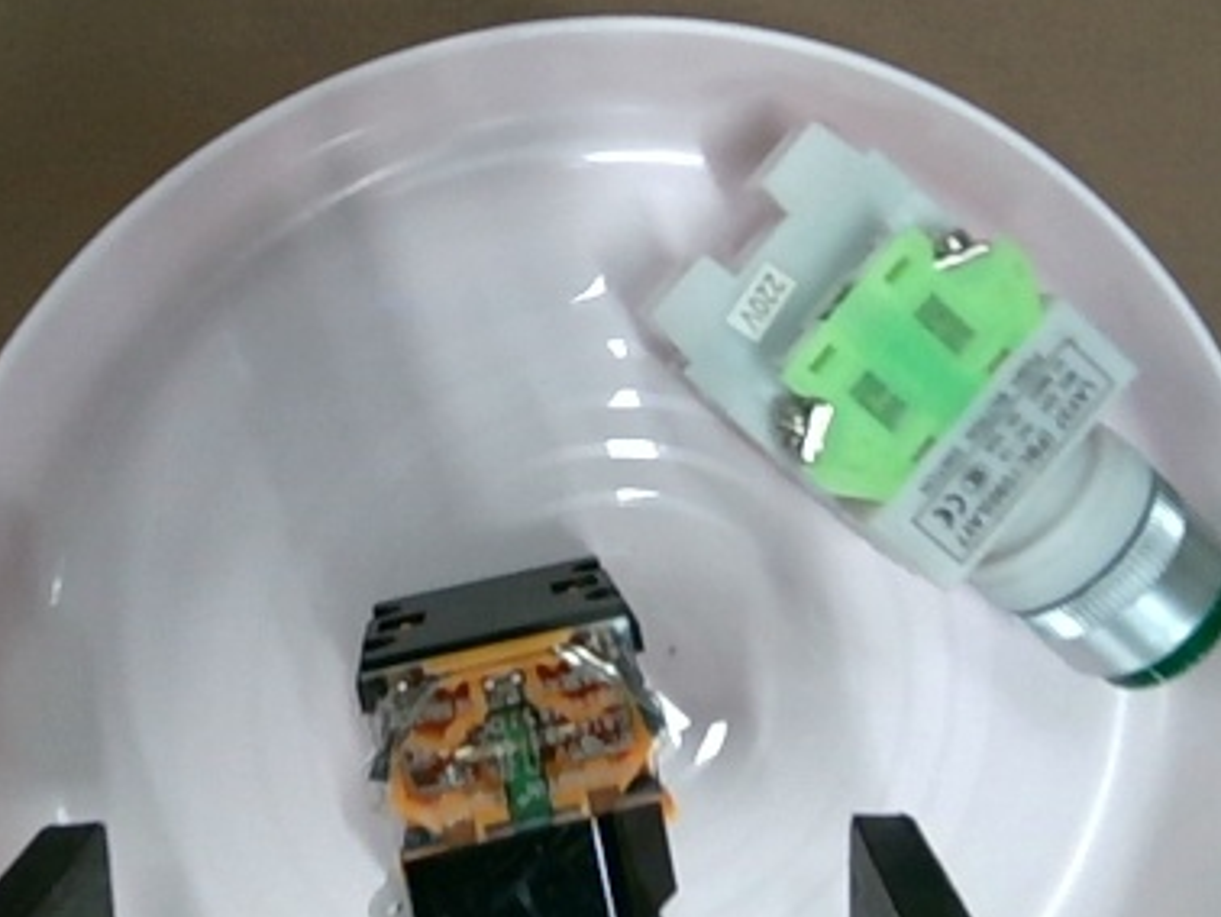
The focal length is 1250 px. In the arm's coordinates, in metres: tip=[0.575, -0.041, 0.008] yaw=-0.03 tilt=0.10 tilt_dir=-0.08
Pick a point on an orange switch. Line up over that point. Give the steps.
Orange switch: pixel (508, 812)
Spot straight below the gripper: (481, 840)
Gap right in the picture ≈ 0.004 m
Gap up in the picture ≈ 0.011 m
Picture right, in the arm's axes = (cos(yaw), sin(yaw)) = (cos(-0.03), sin(-0.03)) = (1.000, -0.030)
Picture up, in the arm's axes = (-sin(yaw), cos(yaw)) = (0.030, 1.000)
Move = gap right · picture right + gap up · picture up = 0.004 · (1.000, -0.030) + 0.011 · (0.030, 1.000) = (0.004, 0.011) m
New position = tip + move = (0.575, -0.041) + (0.004, 0.011) = (0.579, -0.030) m
Length of the move = √(0.004² + 0.011²) = 0.012 m
Already lined up (within 0.02 m)? 0.012 < 0.02, so yes
